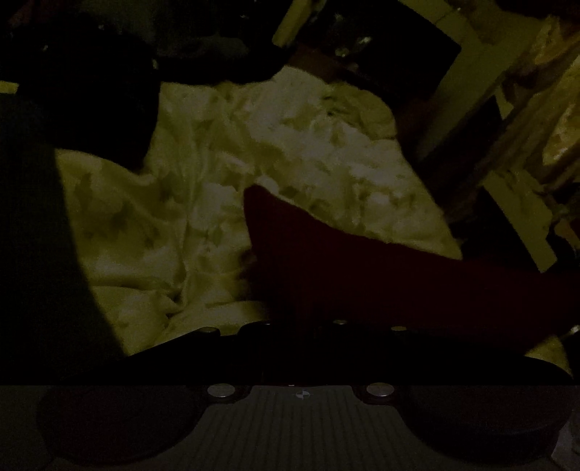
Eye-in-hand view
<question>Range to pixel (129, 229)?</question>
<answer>Depth: 215mm.</answer>
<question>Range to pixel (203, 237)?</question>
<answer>Depth: 302mm.</answer>
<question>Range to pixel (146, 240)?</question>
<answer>Depth: 232mm.</answer>
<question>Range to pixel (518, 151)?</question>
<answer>Depth: 1268mm.</answer>
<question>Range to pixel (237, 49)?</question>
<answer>Depth: 544mm.</answer>
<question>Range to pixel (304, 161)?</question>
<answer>Depth: 441mm.</answer>
